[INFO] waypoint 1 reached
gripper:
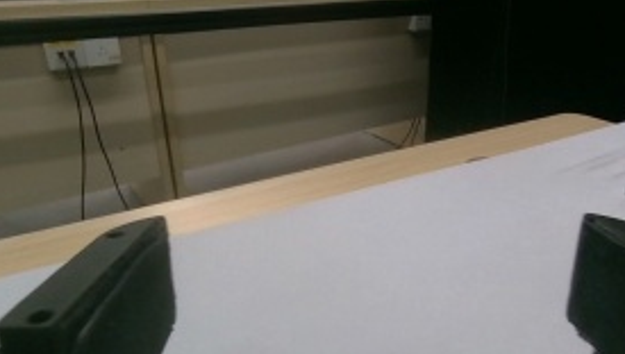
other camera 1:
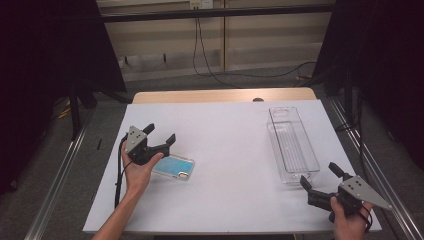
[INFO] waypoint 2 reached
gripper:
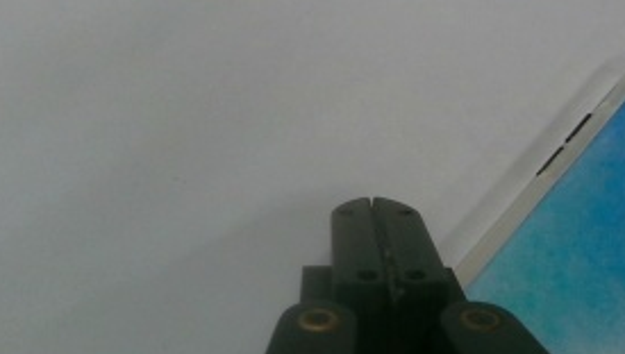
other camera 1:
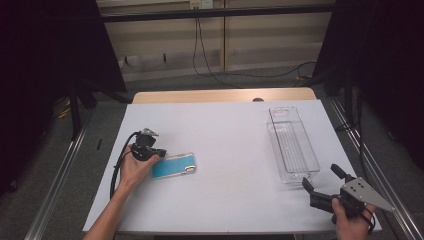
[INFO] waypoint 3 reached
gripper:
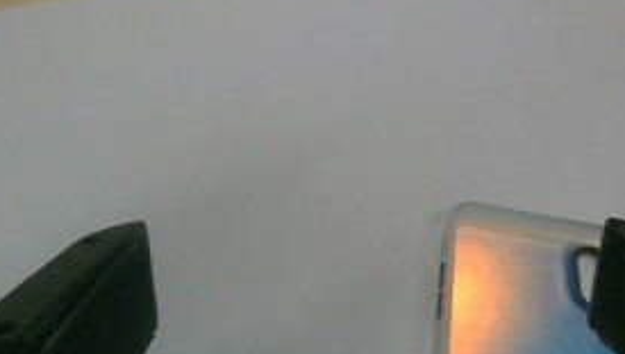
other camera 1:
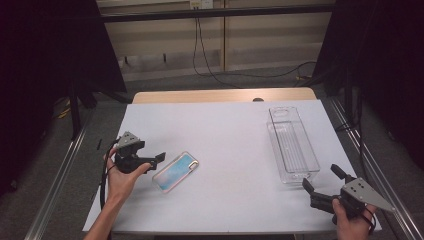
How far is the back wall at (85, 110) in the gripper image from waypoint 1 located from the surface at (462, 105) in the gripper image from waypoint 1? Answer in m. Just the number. 1.034
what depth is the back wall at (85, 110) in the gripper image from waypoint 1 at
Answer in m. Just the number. 1.290
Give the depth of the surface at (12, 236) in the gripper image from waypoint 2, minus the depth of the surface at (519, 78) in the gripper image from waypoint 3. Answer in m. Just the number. -0.169
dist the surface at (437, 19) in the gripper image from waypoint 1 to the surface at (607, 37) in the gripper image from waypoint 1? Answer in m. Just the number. 0.422
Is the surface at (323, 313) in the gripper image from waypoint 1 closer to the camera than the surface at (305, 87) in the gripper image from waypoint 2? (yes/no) no
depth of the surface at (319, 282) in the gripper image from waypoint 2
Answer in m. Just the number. 0.085
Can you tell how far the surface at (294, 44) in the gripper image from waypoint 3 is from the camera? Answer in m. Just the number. 0.289
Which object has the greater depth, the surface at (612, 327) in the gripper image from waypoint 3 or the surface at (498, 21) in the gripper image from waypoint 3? surface at (498, 21) in the gripper image from waypoint 3
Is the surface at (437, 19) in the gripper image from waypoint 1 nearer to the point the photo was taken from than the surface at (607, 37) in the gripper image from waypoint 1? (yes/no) no
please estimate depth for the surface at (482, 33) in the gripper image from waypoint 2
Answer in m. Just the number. 0.139
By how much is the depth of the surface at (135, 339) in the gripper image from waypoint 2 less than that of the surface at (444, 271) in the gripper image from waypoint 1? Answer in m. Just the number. 0.199
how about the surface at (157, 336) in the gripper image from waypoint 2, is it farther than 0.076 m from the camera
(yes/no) yes
